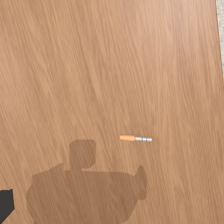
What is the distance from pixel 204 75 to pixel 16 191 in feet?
1.318

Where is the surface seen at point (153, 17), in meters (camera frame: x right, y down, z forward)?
(0.064, -0.145, 0.313)

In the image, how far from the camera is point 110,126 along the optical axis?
36.6 cm

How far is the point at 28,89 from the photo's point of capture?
0.371 meters

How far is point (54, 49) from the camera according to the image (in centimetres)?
34.8

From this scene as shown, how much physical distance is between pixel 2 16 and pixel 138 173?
1.119ft

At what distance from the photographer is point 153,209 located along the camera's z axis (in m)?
0.393

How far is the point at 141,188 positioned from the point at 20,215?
9.61 inches

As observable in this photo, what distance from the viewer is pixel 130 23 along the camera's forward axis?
0.321 metres

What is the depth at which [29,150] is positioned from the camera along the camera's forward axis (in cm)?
39.9

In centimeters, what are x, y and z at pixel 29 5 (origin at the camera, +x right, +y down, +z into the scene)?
(-12.6, -16.4, 33.7)

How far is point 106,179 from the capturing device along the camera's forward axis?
0.392 metres

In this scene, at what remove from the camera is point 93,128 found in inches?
14.61

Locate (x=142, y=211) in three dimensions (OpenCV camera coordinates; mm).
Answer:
(60, 189, 397)

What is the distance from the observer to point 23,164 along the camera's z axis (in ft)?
1.336

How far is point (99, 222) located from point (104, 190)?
0.239 ft
